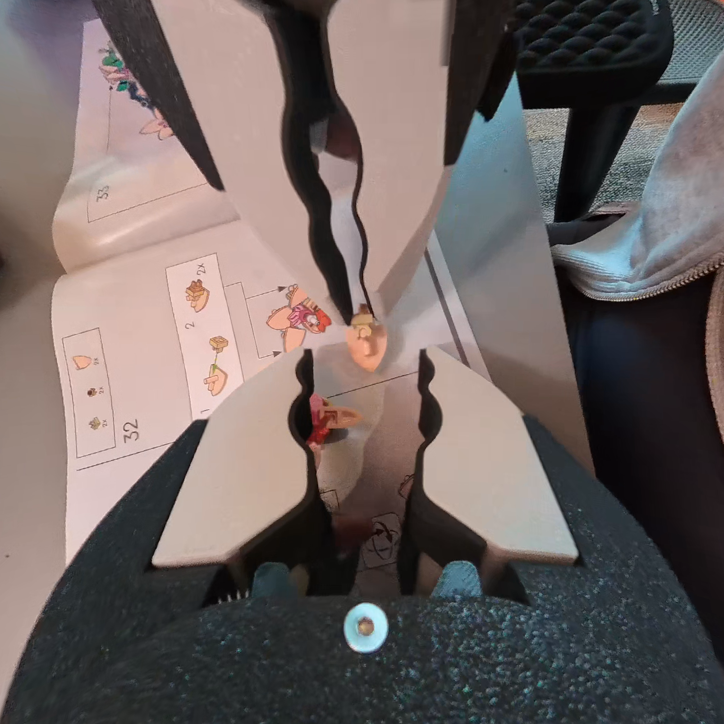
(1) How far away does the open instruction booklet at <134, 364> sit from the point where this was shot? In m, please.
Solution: 0.162 m
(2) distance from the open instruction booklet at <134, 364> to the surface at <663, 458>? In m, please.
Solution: 0.255 m
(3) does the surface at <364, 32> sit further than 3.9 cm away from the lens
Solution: yes
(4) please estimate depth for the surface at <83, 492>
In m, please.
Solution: 0.147 m
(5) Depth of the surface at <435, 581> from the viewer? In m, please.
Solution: 0.121 m
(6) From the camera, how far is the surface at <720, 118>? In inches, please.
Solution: 6.4 in
